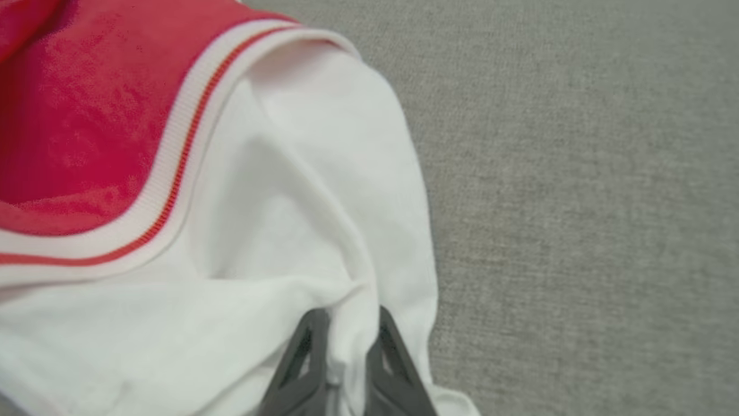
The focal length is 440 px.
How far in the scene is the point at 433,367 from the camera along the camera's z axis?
9.0 centimetres

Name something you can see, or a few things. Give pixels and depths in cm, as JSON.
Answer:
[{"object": "garment", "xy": [79, 130], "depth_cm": 12.4}]

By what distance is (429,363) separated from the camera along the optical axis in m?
0.09

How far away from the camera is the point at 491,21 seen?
0.645 ft

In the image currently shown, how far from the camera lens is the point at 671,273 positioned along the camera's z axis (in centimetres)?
10.3

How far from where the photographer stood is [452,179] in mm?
128

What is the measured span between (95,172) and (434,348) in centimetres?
10.4

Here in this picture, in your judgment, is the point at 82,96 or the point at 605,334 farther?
the point at 82,96

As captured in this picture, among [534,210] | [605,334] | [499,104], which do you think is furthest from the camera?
[499,104]

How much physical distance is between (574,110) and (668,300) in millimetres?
71

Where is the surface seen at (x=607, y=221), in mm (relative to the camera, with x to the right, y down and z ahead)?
(59, 3, 115)

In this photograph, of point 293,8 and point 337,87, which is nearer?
point 337,87

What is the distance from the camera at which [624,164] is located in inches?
5.06

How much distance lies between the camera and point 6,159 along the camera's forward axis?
0.13 metres

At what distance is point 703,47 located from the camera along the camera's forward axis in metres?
0.17

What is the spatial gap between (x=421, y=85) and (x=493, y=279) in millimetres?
84

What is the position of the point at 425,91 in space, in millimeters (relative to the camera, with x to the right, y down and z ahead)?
(18, -39, 160)

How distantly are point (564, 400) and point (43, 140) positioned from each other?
15.0 cm
